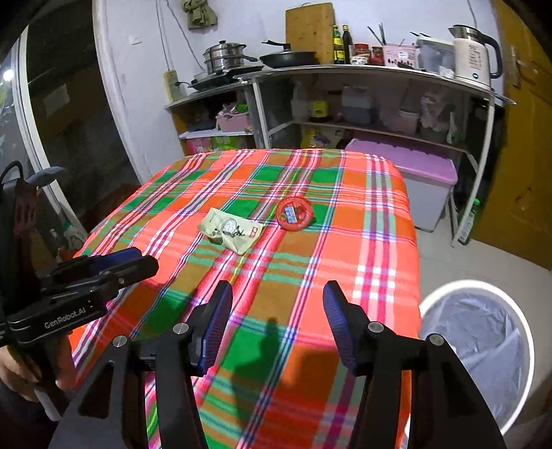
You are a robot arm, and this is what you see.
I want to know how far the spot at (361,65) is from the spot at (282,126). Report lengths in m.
~0.615 metres
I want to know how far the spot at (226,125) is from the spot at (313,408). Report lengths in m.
~1.208 metres
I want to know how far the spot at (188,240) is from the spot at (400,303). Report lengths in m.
~0.275 metres
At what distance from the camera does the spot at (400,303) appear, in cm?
~17.0 centimetres
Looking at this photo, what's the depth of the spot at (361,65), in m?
~0.565 metres
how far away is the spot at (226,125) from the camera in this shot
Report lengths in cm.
~107.1 centimetres
